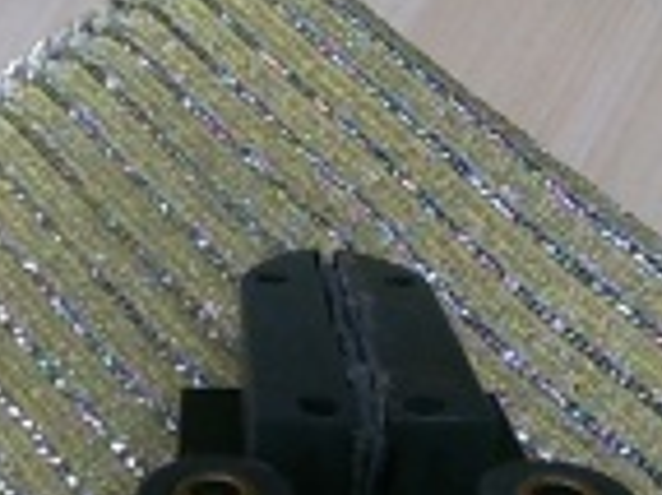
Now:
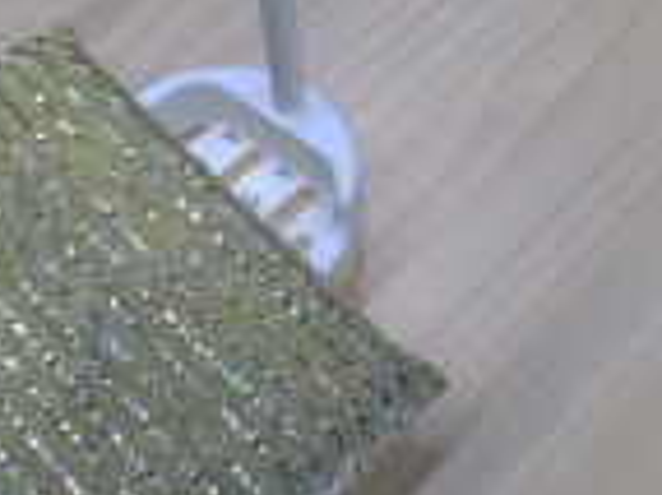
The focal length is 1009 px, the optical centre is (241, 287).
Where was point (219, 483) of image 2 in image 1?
out of view
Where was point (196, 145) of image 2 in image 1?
out of view
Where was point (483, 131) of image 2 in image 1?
out of view
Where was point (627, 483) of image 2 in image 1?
out of view
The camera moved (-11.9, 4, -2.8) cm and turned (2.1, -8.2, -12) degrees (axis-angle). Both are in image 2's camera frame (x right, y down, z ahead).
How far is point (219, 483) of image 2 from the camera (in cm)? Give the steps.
Same point in image 1: out of view, so can't triangulate
Depth by eye ~ 19.1 cm
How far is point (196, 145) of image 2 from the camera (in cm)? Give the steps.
Same point in image 1: out of view, so can't triangulate
Depth by eye ~ 25.4 cm
